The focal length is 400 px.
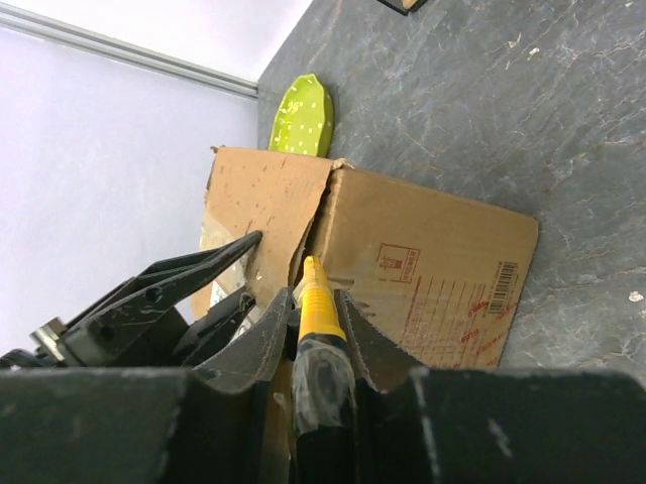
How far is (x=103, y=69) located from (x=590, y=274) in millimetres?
906

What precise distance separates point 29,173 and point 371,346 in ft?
2.69

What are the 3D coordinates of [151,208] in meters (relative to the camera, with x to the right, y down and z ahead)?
(-0.341, -0.070, 0.794)

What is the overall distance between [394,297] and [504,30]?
0.882 feet

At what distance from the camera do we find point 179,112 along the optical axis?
2.827 feet

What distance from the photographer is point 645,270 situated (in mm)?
238

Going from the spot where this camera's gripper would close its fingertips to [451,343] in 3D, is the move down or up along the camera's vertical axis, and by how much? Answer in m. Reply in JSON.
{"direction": "down", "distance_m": 0.050}

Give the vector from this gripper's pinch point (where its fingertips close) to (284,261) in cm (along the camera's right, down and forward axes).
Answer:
(-1.9, -1.0, 7.2)

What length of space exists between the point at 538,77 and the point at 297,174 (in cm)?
22.0

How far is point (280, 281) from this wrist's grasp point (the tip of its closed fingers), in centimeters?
7.4

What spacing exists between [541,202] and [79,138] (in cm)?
79.5

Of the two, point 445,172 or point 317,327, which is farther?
point 445,172

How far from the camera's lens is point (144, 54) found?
82.6 centimetres

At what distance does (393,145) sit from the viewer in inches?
18.07

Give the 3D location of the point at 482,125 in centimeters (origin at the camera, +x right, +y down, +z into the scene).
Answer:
(14.5, -10.5, 35.2)

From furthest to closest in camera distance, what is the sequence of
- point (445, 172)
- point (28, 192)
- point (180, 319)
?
point (28, 192) → point (445, 172) → point (180, 319)

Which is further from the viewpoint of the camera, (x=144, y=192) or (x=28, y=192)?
(x=144, y=192)

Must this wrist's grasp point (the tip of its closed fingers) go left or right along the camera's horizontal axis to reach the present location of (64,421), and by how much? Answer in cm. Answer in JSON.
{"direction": "left", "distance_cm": 1.9}

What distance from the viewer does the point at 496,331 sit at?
299 millimetres

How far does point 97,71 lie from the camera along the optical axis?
79.1cm

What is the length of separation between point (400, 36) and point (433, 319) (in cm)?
36.0

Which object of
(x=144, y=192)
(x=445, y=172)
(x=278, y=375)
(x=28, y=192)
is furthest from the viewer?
(x=144, y=192)

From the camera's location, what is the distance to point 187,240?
32.14 inches

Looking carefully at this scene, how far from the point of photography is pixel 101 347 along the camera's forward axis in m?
0.18

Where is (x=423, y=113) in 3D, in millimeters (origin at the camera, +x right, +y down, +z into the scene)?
(109, -138, 420)

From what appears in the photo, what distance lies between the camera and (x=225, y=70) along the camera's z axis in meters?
0.90

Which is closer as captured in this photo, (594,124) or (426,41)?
(594,124)
